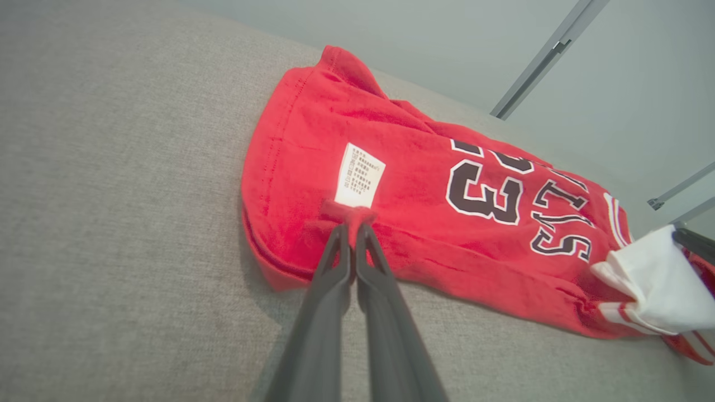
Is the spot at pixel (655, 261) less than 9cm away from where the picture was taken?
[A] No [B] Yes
A

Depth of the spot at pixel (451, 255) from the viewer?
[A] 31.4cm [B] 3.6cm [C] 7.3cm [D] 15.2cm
D

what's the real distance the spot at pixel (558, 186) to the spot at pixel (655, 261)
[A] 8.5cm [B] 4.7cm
A

